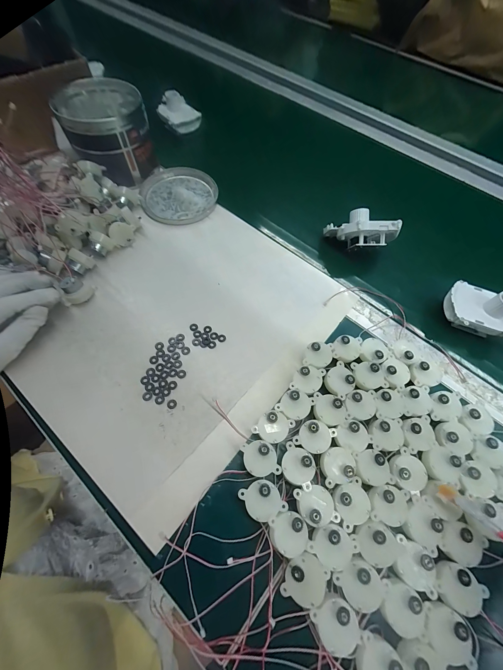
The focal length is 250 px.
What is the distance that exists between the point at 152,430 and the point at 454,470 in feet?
1.019

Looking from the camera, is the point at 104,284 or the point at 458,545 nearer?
the point at 458,545

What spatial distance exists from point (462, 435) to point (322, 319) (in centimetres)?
19.5

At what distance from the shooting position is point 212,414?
28.4cm

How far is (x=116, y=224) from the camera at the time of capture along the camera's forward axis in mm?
365

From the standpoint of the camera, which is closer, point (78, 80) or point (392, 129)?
point (78, 80)

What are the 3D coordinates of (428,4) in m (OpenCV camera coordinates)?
(0.478, -0.896, 0.678)

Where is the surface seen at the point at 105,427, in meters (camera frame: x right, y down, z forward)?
(-0.158, 0.100, 0.271)

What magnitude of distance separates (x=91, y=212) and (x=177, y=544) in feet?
1.374

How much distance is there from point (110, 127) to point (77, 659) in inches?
22.54

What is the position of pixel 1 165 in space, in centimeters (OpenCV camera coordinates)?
(-29.5, -20.1, 29.5)

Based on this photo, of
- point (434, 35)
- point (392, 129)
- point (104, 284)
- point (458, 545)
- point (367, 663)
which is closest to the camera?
point (367, 663)

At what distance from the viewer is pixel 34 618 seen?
0.189 metres

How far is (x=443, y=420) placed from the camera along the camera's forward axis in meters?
0.271

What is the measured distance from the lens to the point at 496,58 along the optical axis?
68.8 cm

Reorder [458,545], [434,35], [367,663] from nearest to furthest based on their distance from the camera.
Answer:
1. [367,663]
2. [458,545]
3. [434,35]

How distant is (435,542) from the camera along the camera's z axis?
22.2 cm

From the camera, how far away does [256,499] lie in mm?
229

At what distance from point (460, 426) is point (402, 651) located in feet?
0.643

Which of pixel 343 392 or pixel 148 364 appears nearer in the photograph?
pixel 343 392

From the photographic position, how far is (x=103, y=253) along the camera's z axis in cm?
36.6

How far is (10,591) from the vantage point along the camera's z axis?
189 millimetres

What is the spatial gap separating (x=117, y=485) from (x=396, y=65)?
1.368 m
